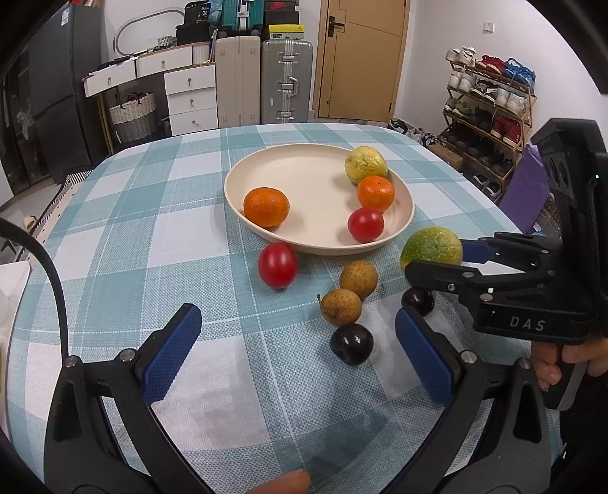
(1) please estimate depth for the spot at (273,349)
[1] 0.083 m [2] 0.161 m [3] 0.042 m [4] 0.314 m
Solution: 2
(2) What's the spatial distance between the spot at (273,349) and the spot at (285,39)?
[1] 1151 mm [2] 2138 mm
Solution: 2
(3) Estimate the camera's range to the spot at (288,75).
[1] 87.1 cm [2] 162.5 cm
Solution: 2
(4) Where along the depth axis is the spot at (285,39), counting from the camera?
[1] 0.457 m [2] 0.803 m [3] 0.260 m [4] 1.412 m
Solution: 4
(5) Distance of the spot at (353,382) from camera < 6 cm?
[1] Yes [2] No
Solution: 2
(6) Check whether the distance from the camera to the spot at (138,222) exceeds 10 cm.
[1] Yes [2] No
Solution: 1
